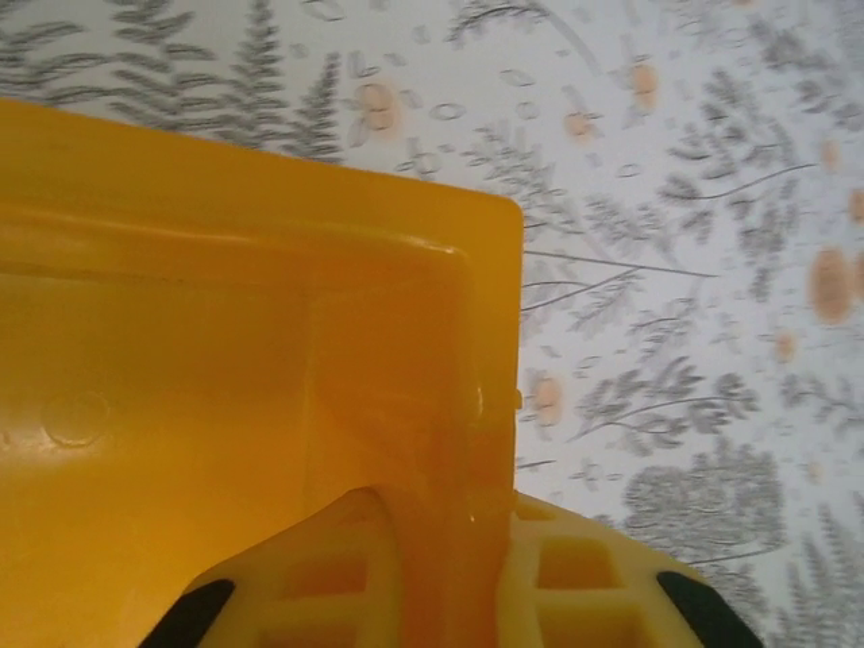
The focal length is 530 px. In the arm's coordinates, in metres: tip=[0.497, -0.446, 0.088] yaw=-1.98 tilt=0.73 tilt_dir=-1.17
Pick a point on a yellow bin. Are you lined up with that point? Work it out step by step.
Yellow bin: pixel (247, 338)
Spot straight below the gripper: (331, 461)
Error right in the image: about -0.025 m
Error up in the image: about 0.034 m
Image right, in the arm's axes = (cos(yaw), sin(yaw)) = (cos(-1.98), sin(-1.98)) = (-0.398, -0.917)
Image up, in the arm's axes = (-sin(yaw), cos(yaw)) = (0.917, -0.398)
Move = error right * image right + error up * image up = -0.025 * (-0.398, -0.917) + 0.034 * (0.917, -0.398) = (0.041, 0.009) m
New position = tip + move = (0.497, -0.446) + (0.041, 0.009) = (0.538, -0.437) m
Length of the move = sqrt(0.041^2 + 0.009^2) = 0.042 m
Lined up (within 0.02 m)? 0.042 >= 0.02, so no
